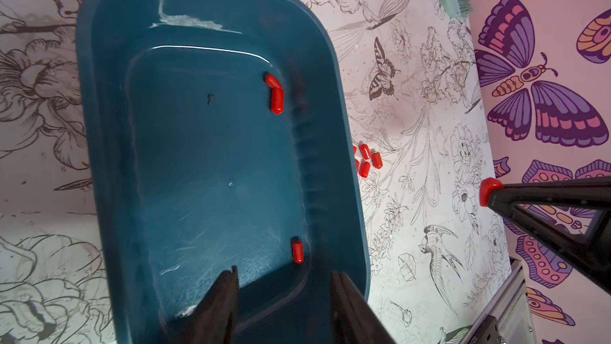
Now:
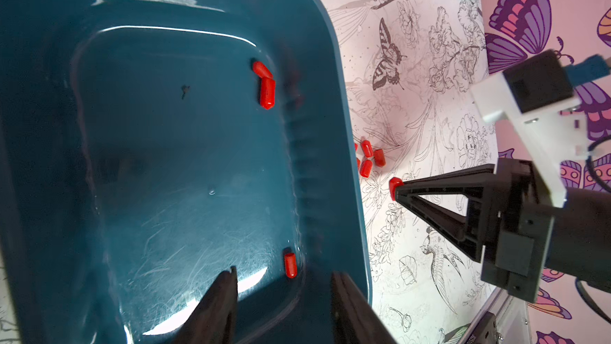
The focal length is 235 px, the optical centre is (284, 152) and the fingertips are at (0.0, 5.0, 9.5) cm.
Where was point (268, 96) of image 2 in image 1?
[278, 103]
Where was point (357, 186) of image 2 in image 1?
[356, 185]
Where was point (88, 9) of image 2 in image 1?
[144, 32]
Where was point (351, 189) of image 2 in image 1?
[351, 188]
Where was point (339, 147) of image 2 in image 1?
[339, 149]
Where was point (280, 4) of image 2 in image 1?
[286, 27]
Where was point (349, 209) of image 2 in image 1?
[350, 206]
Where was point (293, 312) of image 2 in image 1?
[301, 292]
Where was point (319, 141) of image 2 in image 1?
[322, 143]
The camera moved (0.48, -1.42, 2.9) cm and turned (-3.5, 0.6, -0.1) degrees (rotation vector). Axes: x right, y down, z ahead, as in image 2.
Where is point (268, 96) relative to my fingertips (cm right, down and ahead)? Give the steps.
Match in image 1: (278, 103)
Lens distortion: small
Without the rotation = (278, 103) rotated by (3.5, -0.6, 0.1) degrees = (276, 88)
Disparity in x = 276 − 268 = 8 px, too small to triangulate
Depth by eye ≈ 18.9 cm
Right of the camera ≈ -1.3 cm
Down from the camera ≈ -4.3 cm
Offset = (right, down, depth) − fingertips = (-1.3, -4.3, 18.9) − (0.0, 5.0, 9.5) = (-1.3, -9.3, 9.4) cm
Would closing now pinch that exact spot? no
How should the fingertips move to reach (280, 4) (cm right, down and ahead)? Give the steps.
Match in image 1: (286, 27)
Lens distortion: small
Without the rotation = (286, 27) rotated by (3.5, -0.6, 0.1) degrees = (284, 8)
Disparity in x = 284 − 280 = 4 px, too small to triangulate
Depth by eye ≈ 15.3 cm
Right of the camera ≈ -0.3 cm
Down from the camera ≈ -9.1 cm
Offset = (right, down, depth) − fingertips = (-0.3, -9.1, 15.3) − (0.0, 5.0, 9.5) = (-0.3, -14.1, 5.8) cm
Would closing now pinch that exact spot? no
